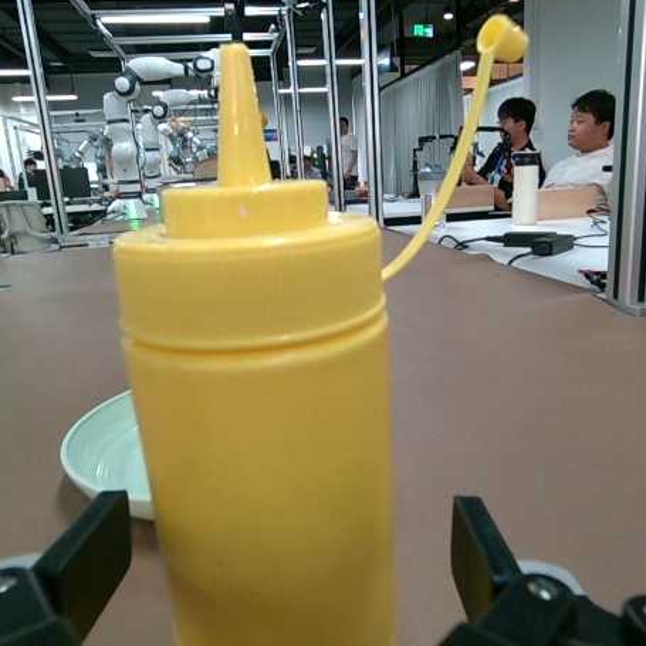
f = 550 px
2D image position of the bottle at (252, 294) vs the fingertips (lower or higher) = higher
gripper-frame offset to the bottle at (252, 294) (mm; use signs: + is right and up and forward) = -5, +69, -55
